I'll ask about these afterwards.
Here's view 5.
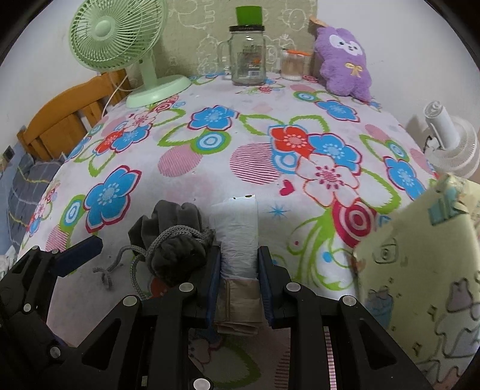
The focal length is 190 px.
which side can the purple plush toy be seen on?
Right
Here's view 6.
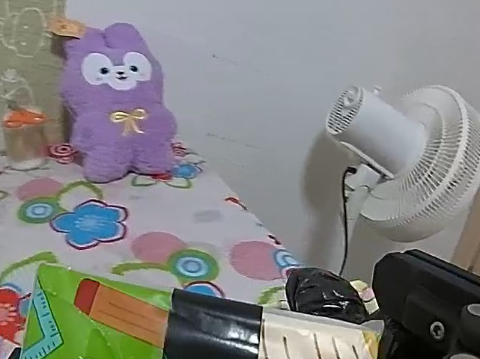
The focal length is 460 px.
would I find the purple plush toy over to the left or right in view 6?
Left
